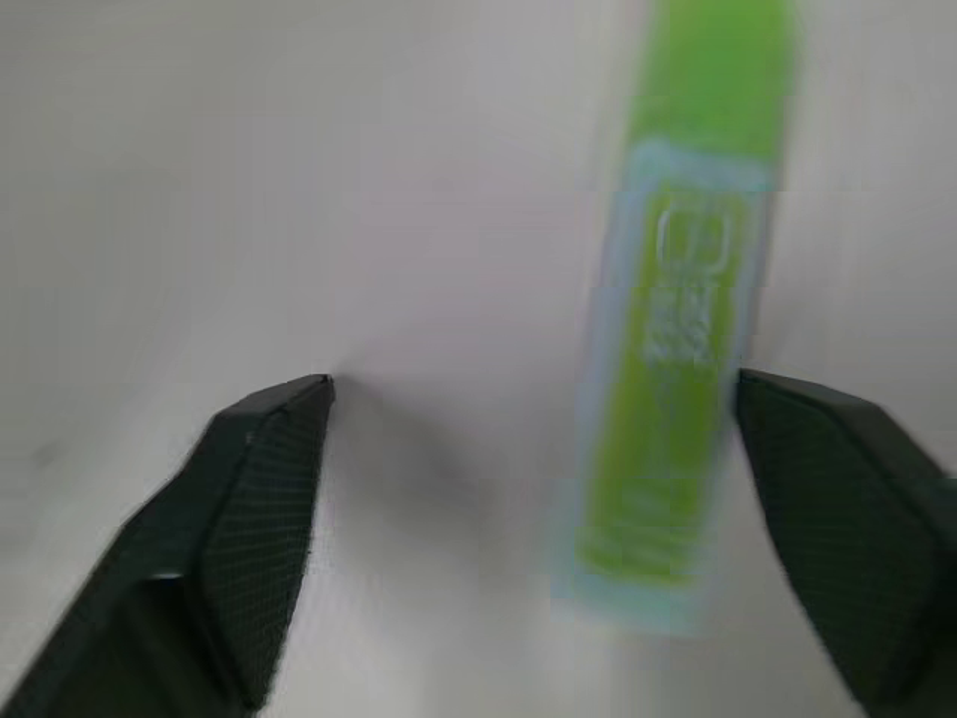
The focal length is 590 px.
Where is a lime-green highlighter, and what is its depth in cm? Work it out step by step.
Position in the image: (673, 299)
Edge pixels: (594, 293), (750, 321)
Apparent size = sqrt((750 - 594)^2 + (321 - 293)^2) = 158 px
Real size ≈ 2.5 cm
Distance from the camera = focal length * real size / apparent size = 590 * 2.5 / 158 = 9.3 cm
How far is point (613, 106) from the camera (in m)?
0.10
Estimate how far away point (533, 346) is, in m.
0.10
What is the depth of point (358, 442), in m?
0.10
